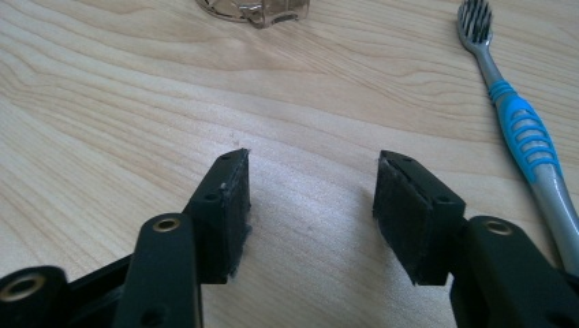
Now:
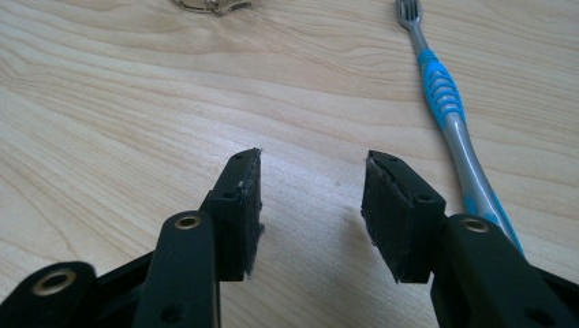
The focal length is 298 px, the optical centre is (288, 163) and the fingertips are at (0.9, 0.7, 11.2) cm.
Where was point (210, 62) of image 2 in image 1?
[247, 81]
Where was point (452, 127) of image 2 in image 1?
[546, 182]
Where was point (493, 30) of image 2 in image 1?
[573, 58]
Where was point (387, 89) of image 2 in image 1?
[455, 126]
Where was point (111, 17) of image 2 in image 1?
[132, 21]
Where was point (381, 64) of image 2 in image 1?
[446, 94]
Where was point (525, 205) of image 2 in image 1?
out of view
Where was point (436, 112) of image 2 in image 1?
[522, 161]
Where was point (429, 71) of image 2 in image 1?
[511, 109]
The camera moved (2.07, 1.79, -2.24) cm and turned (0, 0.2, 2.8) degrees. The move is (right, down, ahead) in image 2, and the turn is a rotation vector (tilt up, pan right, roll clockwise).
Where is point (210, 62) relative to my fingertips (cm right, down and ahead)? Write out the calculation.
In image 1: (247, 81)
Lens distortion: small
With the camera's turn undone = (247, 81) rotated by (0, -0.2, -2.8) degrees = (242, 83)
Shift in x = 242 − 210 = 32 px
Pixels from centre = 242 − 288 = -46 px
Depth = (focal length × move right − pixels from centre × move ahead) ÷ shift = (298 × 2.07 − (-46) × (-2.24)) ÷ 32 = (616.86 − 103.04) ÷ 32 = 513.82 ÷ 32 = 16.1 cm
Right of the camera = (x − centre x) × depth ÷ focal length = (210 − 288) × 16.1 ÷ 298 = -4.2 cm
Down from the camera = (y − centre y) × depth ÷ focal length = (62 − 163) × 16.1 ÷ 298 = -5.5 cm
Offset = (right, down, depth) − fingertips = (-4.2, -5.5, 16.1) − (0.9, 0.7, 11.2) = (-5.1, -6.2, 4.9) cm
Would the fingertips close on that exact spot? no
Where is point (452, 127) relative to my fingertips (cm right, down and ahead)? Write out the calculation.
In image 1: (546, 182)
Lens distortion: small
With the camera's turn undone = (546, 182) rotated by (0, -0.2, -2.8) degrees = (545, 169)
Shift in x = 545 − 452 = 93 px
Pixels from centre = 545 − 288 = 257 px
Depth = (focal length × move right − pixels from centre × move ahead) ÷ shift = (298 × 2.07 − 257 × (-2.24)) ÷ 93 = (616.86 − (-575.68)) ÷ 93 = 1192.54 ÷ 93 = 12.8 cm
Right of the camera = (x − centre x) × depth ÷ focal length = (452 − 288) × 12.8 ÷ 298 = 7.0 cm
Down from the camera = (y − centre y) × depth ÷ focal length = (127 − 163) × 12.8 ÷ 298 = -1.5 cm
Offset = (right, down, depth) − fingertips = (7.0, -1.5, 12.8) − (0.9, 0.7, 11.2) = (6.1, -2.2, 1.6) cm
Would the fingertips close on that exact spot? no
